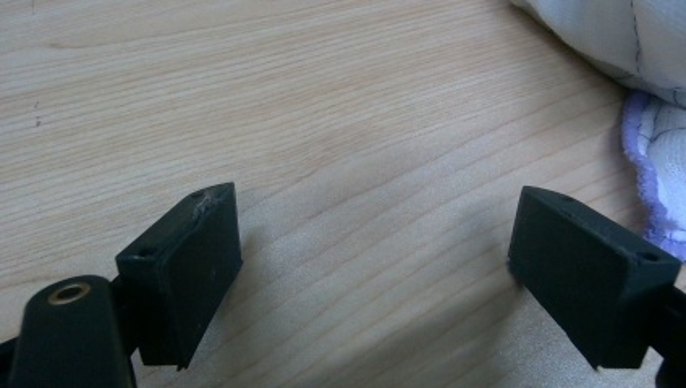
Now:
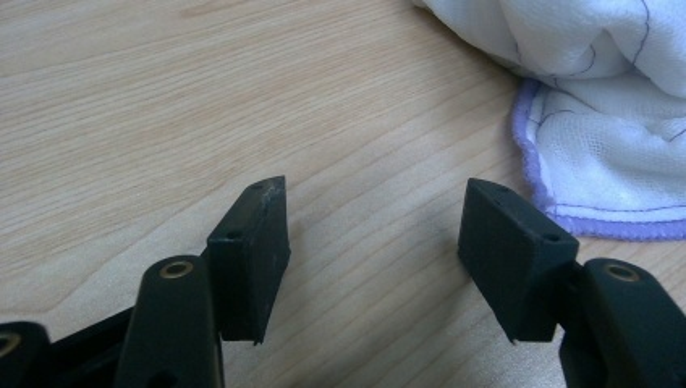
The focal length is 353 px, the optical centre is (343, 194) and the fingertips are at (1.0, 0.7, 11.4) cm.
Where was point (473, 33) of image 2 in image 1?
[584, 37]
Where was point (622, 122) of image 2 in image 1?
out of view
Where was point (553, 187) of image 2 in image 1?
[672, 209]
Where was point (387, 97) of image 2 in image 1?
[482, 98]
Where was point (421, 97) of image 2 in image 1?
[518, 101]
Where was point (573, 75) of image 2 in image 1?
out of view
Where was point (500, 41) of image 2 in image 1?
[619, 47]
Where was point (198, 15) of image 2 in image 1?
out of view
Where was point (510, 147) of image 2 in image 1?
[617, 162]
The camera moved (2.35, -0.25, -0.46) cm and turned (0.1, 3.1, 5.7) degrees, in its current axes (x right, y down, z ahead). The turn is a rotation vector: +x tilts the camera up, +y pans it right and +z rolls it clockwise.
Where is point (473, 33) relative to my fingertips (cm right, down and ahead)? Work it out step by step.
Match in image 1: (584, 37)
Lens distortion: small
Corrected for the turn = (584, 37) rotated by (-0.1, -3.1, -5.7) degrees = (541, 21)
Disparity in x = 541 − 473 = 68 px
Pixels from centre = 541 − 343 = 198 px
Depth = (focal length × move right − pixels from centre × move ahead) / disparity = (353 × 2.35 − 198 × (-0.46)) / 68 = (829.55 − (-91.08)) / 68 = 920.63 / 68 = 13.5 cm
Right of the camera = (x − centre x) × depth / focal length = (473 − 343) × 13.5 / 353 = 5.0 cm
Down from the camera = (y − centre y) × depth / focal length = (33 − 194) × 13.5 / 353 = -6.2 cm
Offset = (right, down, depth) − fingertips = (5.0, -6.2, 13.5) − (1.0, 0.7, 11.4) = (4.0, -6.9, 2.1) cm
If I closed now, would that point be between the fingertips? no
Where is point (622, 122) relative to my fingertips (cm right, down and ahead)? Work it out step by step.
Match in image 1: out of view, so can't triangulate
Depth by eye ≈ 12.2 cm
Right of the camera ≈ 9.8 cm
Down from the camera ≈ -2.5 cm
Offset = (right, down, depth) − fingertips = (9.8, -2.5, 12.2) − (1.0, 0.7, 11.4) = (8.8, -3.2, 0.8) cm
If I closed now, would that point be between the fingertips? no
